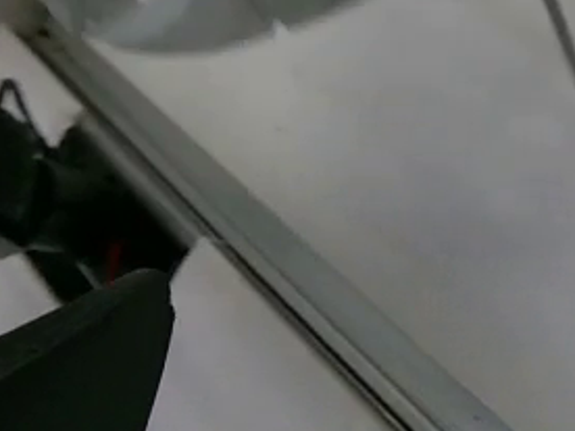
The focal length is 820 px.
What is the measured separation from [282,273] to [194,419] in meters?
0.11

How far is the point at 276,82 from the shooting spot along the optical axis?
0.56 meters

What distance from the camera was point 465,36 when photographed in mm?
459

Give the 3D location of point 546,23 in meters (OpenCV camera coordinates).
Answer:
(0.139, -0.104, 0.423)

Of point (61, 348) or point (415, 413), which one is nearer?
point (61, 348)

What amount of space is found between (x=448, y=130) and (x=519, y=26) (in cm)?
7.0

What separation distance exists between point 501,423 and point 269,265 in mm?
189

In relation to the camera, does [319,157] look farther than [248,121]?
No

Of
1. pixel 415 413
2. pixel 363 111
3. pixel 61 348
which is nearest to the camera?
pixel 61 348

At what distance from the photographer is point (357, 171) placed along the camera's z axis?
495mm

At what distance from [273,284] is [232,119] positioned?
5.08 inches

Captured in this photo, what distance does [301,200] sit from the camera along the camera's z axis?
52.3 centimetres

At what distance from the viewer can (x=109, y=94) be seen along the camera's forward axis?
0.70 metres

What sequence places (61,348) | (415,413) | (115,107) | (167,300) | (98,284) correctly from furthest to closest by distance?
(115,107) → (98,284) → (415,413) → (167,300) → (61,348)

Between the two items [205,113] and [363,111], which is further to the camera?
[205,113]

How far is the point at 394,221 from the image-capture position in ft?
1.53

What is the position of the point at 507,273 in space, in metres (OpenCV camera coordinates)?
(0.113, 0.030, 0.411)

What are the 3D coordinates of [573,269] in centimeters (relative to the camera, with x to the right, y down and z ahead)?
(14.0, 2.7, 38.5)

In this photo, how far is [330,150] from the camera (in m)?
0.51

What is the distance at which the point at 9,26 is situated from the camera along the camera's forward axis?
0.83m

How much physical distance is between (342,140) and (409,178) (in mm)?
60

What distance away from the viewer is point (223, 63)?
1.982 feet

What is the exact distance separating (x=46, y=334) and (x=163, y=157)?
52.2 centimetres
